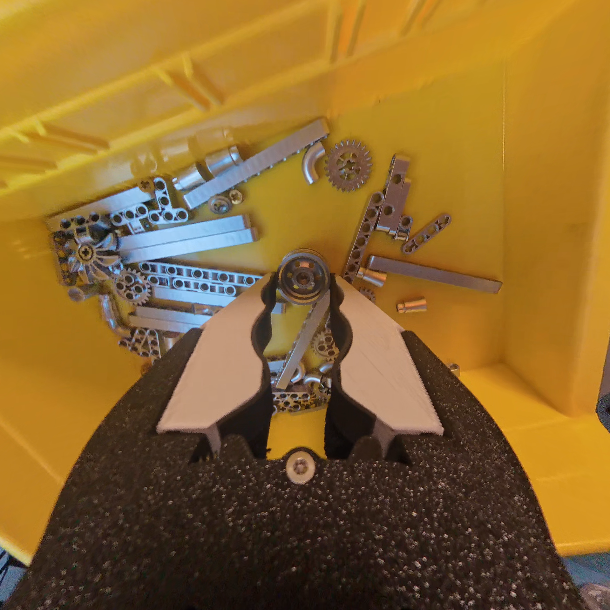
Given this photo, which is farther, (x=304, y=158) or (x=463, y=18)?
(x=304, y=158)

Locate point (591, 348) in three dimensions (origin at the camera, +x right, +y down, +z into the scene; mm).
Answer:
(144, 22, 128)

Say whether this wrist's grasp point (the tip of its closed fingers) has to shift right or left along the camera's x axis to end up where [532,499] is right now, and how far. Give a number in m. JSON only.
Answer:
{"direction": "right", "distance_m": 0.045}

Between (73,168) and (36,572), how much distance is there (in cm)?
12.4

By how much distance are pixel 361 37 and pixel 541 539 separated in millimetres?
130

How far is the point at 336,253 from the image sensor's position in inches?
6.17

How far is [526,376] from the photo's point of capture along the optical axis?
16.9 cm

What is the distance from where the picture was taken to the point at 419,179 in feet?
0.46

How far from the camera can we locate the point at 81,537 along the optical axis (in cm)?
4.5

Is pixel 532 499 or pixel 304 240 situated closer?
pixel 532 499

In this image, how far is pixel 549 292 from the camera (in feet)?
0.44

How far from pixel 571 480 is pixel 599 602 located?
0.64m

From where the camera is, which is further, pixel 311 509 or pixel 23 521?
pixel 23 521

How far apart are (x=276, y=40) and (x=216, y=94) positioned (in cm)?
2.6

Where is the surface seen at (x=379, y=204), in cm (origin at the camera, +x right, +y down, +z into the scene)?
(4.1, -5.5, 14.1)

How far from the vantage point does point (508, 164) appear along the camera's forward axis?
13.6cm

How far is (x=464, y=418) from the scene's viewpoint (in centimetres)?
6.6

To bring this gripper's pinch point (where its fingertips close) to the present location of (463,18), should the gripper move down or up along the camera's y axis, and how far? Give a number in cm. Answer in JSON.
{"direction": "up", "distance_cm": 7.8}

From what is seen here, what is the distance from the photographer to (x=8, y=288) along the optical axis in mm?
130

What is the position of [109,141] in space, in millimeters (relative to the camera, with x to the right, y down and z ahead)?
(-71, -59, 93)

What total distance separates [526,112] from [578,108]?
0.02 m

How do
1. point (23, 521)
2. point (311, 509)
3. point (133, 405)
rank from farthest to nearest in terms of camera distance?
1. point (23, 521)
2. point (133, 405)
3. point (311, 509)

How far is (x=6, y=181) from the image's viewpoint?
0.322 ft

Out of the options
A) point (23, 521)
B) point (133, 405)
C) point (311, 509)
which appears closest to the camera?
point (311, 509)

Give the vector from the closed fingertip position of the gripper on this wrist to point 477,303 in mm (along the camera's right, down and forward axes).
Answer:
(114, 14, 16)

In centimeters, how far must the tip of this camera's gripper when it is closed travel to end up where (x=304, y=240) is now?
2.5

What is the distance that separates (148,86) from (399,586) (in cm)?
12.3
